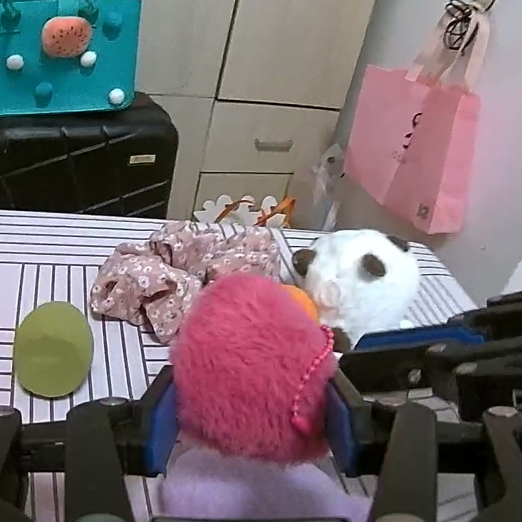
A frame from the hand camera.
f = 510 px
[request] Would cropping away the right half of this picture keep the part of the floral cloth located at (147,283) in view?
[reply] Yes
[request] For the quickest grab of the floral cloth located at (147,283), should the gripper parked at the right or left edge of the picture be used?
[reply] Left
